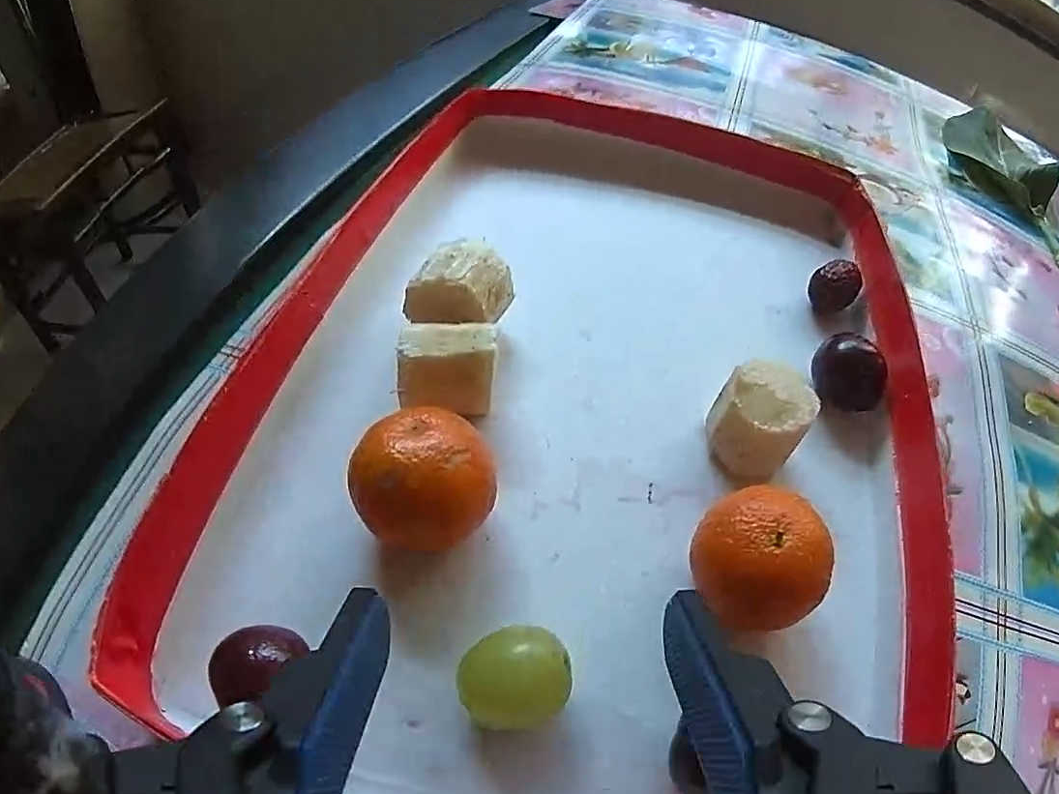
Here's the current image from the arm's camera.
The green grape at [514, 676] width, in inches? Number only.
1

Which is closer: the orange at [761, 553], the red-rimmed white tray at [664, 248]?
orange

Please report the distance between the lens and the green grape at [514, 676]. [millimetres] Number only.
116

